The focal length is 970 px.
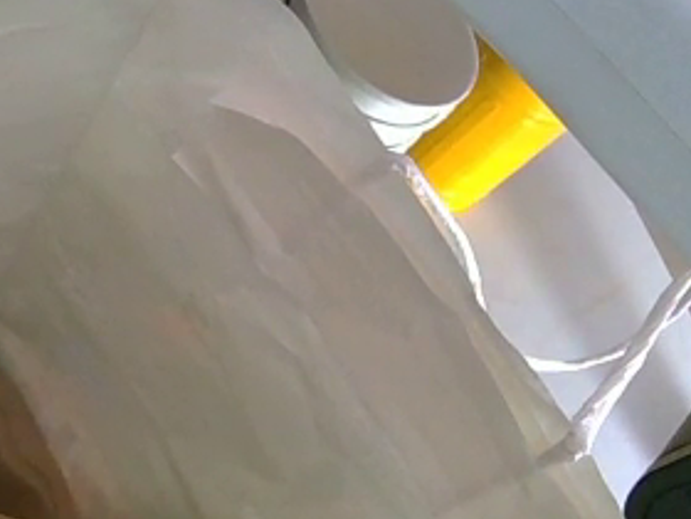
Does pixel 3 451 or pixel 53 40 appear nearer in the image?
pixel 53 40

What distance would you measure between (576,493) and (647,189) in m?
0.112

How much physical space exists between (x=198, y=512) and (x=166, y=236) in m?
0.106

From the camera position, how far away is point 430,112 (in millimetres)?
416

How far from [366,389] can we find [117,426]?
0.432 ft

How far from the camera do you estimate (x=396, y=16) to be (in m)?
0.430

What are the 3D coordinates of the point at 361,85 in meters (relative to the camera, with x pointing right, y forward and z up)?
(0.005, 0.398, 0.068)

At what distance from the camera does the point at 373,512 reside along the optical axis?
0.850ft

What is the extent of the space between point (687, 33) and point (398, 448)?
5.15 inches

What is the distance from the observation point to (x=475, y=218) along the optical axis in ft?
2.145

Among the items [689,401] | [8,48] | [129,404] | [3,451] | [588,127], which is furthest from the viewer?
[689,401]

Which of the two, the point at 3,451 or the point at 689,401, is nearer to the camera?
the point at 3,451

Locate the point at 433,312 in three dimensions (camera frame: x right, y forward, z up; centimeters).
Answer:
(1.9, 22.2, -1.2)

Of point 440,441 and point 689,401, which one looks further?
point 689,401

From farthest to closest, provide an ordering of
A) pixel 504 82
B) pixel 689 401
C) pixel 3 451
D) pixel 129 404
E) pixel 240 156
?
pixel 689 401 > pixel 504 82 > pixel 3 451 > pixel 129 404 > pixel 240 156

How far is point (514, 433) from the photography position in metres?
0.216

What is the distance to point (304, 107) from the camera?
223 mm

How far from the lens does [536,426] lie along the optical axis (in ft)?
0.697

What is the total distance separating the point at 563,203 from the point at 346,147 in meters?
0.516

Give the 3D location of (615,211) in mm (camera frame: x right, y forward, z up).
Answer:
(192, 745, 33)

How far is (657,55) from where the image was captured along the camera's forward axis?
277 mm

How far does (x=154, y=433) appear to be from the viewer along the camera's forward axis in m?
0.325

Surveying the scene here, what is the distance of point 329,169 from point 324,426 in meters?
0.076
